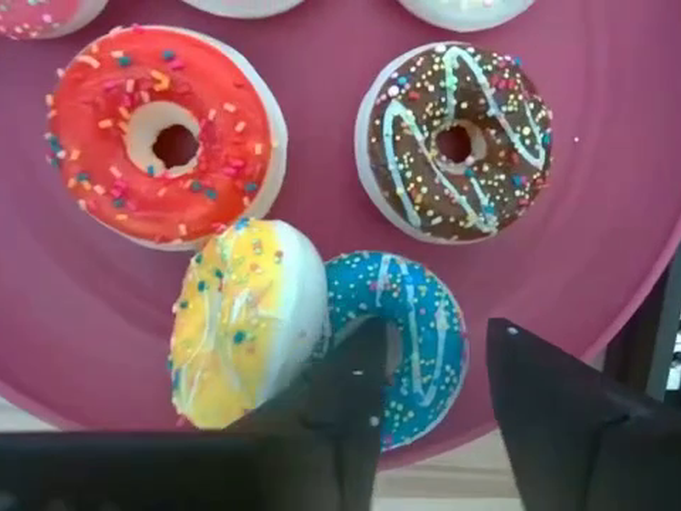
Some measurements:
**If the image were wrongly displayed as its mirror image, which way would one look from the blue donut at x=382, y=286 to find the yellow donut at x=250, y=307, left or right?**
Right

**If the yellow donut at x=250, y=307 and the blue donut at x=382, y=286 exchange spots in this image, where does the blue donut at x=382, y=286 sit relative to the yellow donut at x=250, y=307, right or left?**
Left

